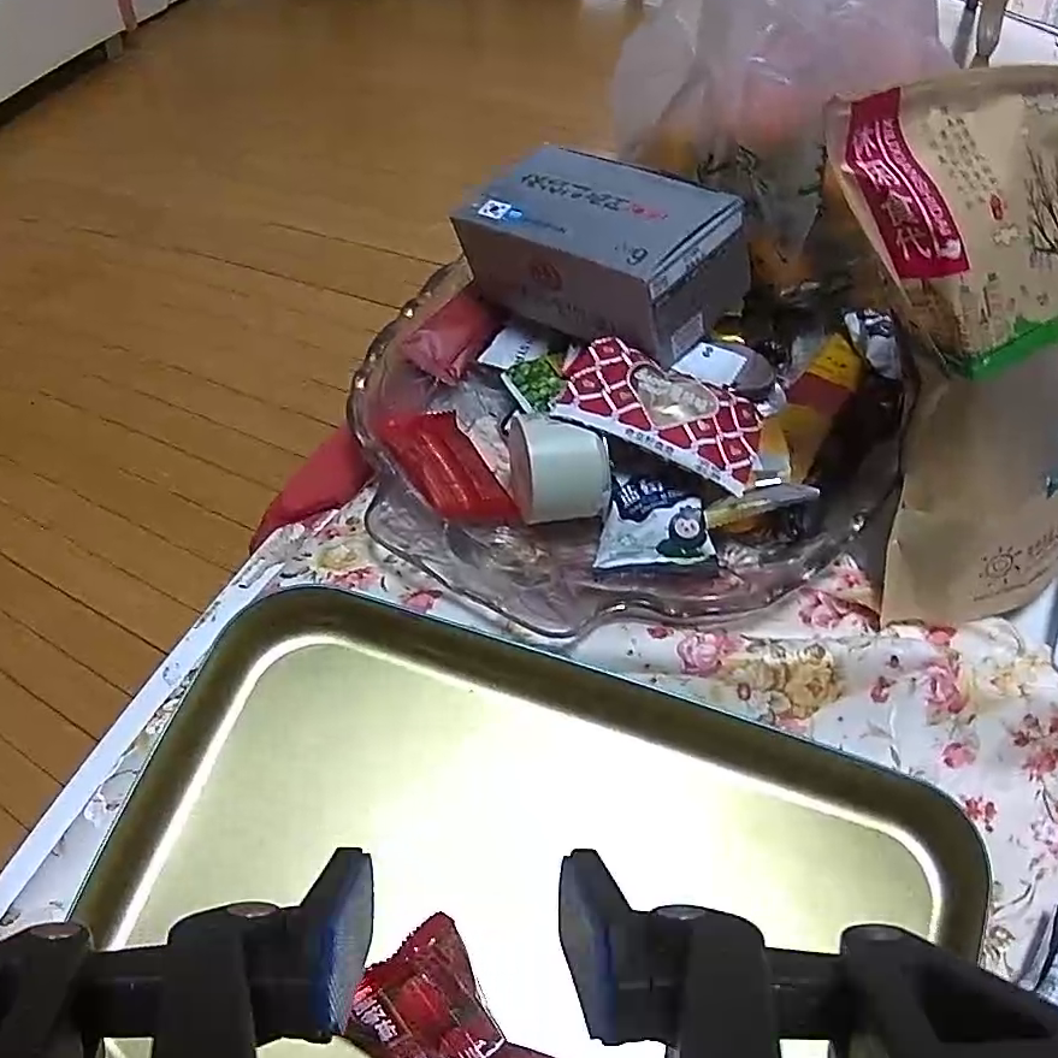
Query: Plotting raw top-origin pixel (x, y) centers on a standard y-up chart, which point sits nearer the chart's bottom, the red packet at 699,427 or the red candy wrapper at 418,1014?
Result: The red packet.
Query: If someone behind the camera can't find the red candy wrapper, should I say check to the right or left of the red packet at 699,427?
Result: Left.
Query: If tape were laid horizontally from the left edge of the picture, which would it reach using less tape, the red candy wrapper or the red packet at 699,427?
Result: The red candy wrapper.
